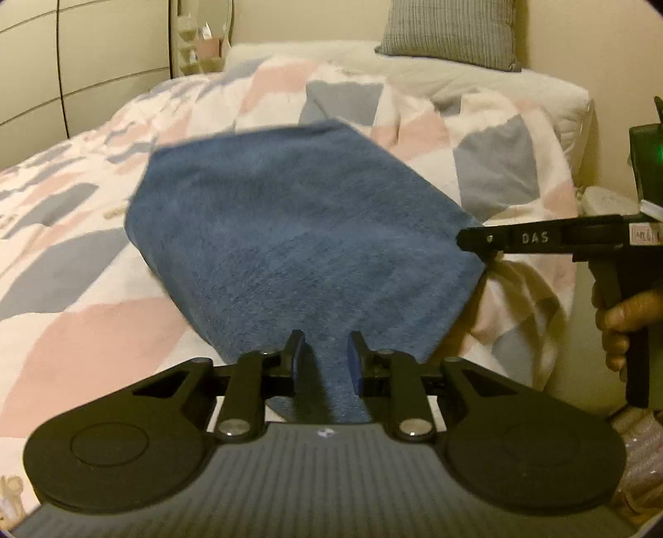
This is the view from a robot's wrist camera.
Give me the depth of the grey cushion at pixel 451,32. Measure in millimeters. Approximately 580 millimeters.
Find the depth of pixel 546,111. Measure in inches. About 14.7 inches from the camera.
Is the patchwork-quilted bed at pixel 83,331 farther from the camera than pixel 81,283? No.
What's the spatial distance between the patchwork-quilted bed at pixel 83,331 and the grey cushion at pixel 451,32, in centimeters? Just about 91.0 centimeters.
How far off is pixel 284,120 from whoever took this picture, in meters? 0.410 meters.
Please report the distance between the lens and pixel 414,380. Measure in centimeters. Approximately 8.3 centimeters.
